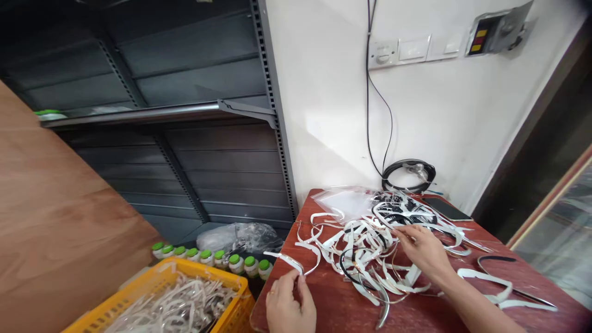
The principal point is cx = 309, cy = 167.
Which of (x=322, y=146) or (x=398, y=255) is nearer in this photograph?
(x=398, y=255)

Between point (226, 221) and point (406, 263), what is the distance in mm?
1149

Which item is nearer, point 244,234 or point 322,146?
point 322,146

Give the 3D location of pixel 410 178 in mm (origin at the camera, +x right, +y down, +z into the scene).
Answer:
(466, 69, 672)

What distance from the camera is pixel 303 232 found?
0.480 metres

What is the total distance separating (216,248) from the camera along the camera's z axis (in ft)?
2.677

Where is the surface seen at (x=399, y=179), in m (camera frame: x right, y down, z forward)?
(0.421, 0.080, 0.680)

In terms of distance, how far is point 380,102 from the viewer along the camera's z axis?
21.15 inches

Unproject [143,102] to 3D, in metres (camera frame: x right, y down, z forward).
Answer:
(-0.786, -0.408, 0.694)

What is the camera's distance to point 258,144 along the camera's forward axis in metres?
0.725

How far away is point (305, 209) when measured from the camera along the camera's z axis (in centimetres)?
60.0

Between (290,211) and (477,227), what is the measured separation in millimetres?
770

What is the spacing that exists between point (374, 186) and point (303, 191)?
37.4 cm

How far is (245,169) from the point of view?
2.755 ft

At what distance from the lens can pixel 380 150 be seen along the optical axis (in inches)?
24.80

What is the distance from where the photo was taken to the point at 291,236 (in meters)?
0.458

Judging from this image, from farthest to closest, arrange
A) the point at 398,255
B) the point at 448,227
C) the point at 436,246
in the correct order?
1. the point at 448,227
2. the point at 398,255
3. the point at 436,246

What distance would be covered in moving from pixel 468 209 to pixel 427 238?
0.524 m

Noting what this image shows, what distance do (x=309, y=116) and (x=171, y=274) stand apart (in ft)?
3.696

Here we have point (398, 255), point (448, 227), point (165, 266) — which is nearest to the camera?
point (398, 255)

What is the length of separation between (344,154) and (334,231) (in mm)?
411

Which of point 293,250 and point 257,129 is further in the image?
point 257,129

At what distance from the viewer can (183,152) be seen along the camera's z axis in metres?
0.844
